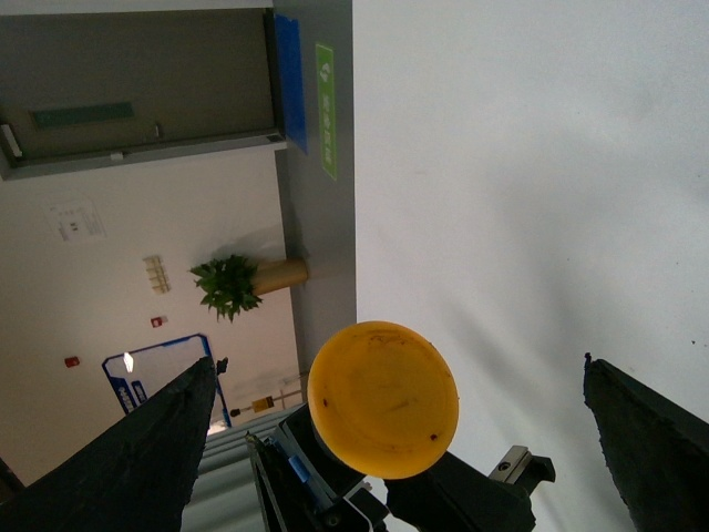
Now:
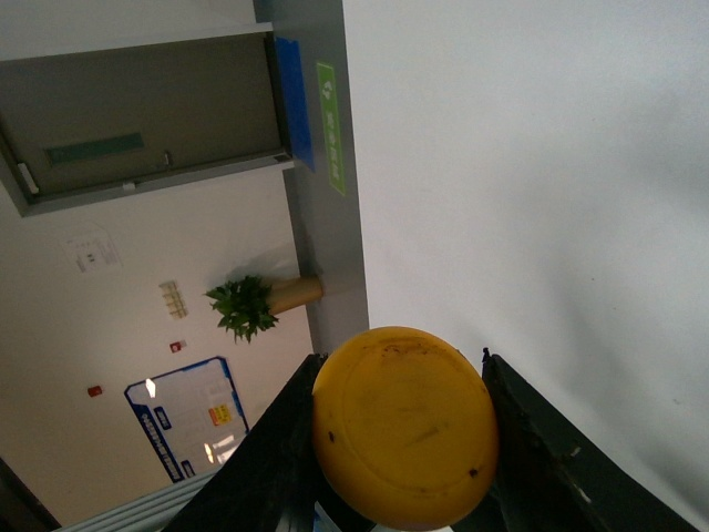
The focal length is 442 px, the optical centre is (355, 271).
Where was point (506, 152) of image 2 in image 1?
[499, 139]
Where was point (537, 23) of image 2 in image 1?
[535, 20]
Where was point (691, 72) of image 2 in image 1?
[664, 74]
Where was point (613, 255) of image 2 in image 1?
[587, 237]
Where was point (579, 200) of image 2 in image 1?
[561, 185]
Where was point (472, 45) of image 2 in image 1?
[474, 36]
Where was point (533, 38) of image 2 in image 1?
[530, 33]
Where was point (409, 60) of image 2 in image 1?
[413, 46]
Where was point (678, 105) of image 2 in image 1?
[652, 103]
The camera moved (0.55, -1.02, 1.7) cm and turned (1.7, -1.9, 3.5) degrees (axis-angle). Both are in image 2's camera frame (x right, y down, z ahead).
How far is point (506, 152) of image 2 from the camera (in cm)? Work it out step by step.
Same point in image 1: (499, 139)
Lens distortion: small
With the camera's turn undone = (499, 139) rotated by (-1.7, 1.9, -3.5) degrees = (506, 143)
Shift in y = 143 − 152 = -9 px, too small to triangulate
Depth by eye ≈ 22.8 cm
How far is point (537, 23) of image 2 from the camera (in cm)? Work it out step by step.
Same point in image 1: (535, 20)
Lens distortion: small
With the camera's turn undone = (535, 20) rotated by (-1.7, 1.9, -3.5) degrees = (534, 23)
Shift in x = 534 − 537 = -3 px, too small to triangulate
Depth by eye ≈ 18.8 cm
